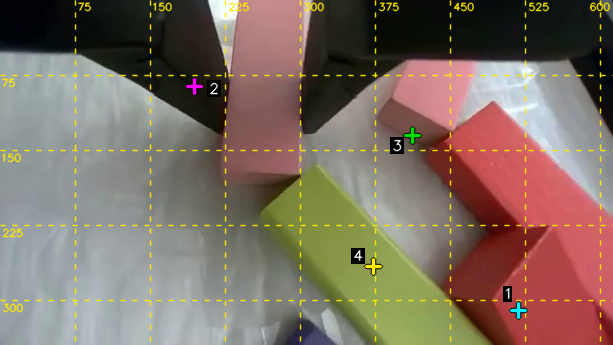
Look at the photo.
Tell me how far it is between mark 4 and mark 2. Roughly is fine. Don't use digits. Sixty-six millimetres
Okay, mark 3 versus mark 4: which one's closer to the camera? Mark 4
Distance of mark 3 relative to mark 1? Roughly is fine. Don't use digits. Sixty-two millimetres
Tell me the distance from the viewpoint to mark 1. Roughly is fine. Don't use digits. Eighty millimetres
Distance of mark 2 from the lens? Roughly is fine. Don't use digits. Seventy-four millimetres
